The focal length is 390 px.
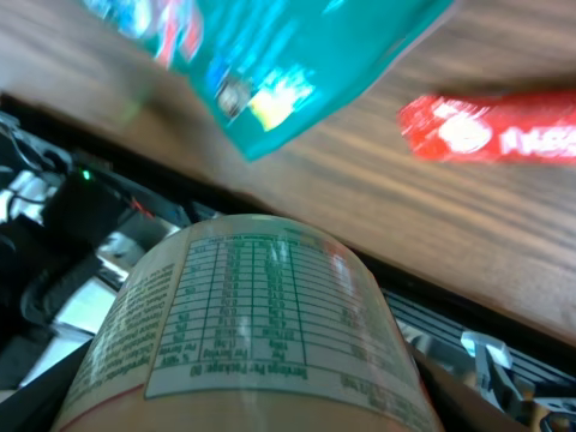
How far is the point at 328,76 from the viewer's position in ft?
0.368

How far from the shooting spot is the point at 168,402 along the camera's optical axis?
0.165ft

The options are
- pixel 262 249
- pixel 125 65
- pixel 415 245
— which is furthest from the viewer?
pixel 415 245

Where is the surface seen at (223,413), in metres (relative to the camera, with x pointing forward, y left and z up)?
(0.050, 0.008, -0.026)

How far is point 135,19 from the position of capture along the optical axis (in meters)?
0.136

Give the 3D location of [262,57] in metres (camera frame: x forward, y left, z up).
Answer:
(0.121, 0.008, 0.050)

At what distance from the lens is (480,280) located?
0.251 metres

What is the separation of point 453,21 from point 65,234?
12.16 inches

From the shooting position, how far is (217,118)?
159 millimetres

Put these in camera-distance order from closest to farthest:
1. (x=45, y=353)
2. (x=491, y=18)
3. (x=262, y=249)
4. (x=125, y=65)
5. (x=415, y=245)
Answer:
(x=262, y=249)
(x=491, y=18)
(x=125, y=65)
(x=415, y=245)
(x=45, y=353)

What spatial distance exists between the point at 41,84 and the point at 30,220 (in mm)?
111

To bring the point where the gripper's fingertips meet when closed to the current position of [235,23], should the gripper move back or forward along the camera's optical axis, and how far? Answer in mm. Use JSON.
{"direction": "forward", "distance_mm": 23}

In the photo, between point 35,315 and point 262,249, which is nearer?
point 262,249

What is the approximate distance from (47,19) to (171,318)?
0.233m

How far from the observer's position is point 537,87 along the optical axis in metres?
0.125

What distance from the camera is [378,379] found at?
0.063m

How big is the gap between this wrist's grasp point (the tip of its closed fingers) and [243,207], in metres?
0.237

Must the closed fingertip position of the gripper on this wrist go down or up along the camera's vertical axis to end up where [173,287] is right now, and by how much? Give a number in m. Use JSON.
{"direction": "up", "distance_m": 0.021}

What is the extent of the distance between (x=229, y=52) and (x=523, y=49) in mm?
87

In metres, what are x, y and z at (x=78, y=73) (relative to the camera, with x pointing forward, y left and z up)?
(0.253, 0.144, 0.098)

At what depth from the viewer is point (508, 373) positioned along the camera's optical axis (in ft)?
0.935

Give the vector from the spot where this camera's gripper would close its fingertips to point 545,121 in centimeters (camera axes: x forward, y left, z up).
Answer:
(2.7, -8.5, 6.2)

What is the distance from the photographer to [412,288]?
0.961ft

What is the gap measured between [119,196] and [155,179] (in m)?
0.039

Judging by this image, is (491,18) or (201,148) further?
(201,148)

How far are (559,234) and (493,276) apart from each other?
64mm
